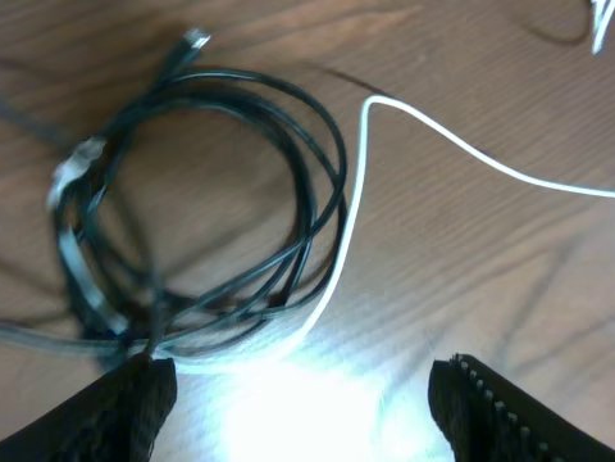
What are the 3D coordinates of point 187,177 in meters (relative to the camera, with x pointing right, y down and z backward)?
(-0.065, -0.029, -0.226)

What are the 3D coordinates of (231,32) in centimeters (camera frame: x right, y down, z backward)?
(-4.2, -11.0, -23.0)

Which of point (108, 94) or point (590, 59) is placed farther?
point (590, 59)

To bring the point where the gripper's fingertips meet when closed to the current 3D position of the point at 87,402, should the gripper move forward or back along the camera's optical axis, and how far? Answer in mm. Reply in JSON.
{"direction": "back", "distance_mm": 25}

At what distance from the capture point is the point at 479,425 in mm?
81

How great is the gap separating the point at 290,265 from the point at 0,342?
0.500 feet

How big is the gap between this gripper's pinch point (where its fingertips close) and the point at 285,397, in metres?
0.154

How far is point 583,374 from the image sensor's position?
0.908ft

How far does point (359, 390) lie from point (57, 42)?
251 mm

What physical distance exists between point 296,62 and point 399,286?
0.144 meters

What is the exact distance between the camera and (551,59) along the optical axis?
273 mm

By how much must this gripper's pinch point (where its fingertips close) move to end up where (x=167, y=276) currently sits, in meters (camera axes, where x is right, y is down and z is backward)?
(-0.074, -0.009, -0.128)

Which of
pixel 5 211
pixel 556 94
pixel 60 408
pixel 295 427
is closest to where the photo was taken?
pixel 60 408

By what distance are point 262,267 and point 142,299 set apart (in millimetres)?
66

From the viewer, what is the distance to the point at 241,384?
23.1cm

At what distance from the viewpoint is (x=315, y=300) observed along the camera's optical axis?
240 mm

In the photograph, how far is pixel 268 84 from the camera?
234 millimetres

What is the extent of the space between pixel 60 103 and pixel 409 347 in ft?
0.774

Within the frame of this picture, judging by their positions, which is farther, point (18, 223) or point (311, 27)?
point (311, 27)

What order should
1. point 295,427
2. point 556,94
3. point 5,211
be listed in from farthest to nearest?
point 556,94
point 295,427
point 5,211

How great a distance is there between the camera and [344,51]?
9.59 inches

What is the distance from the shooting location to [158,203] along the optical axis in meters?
0.222

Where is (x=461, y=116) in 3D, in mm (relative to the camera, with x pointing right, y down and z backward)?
(96, -71, -259)

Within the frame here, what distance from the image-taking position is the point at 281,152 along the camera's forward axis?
9.29 inches

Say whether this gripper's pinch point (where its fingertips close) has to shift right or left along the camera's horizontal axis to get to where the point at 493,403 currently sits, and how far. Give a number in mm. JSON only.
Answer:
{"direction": "right", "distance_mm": 35}

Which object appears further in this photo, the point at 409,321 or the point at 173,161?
the point at 409,321

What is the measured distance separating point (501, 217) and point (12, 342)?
0.286 m
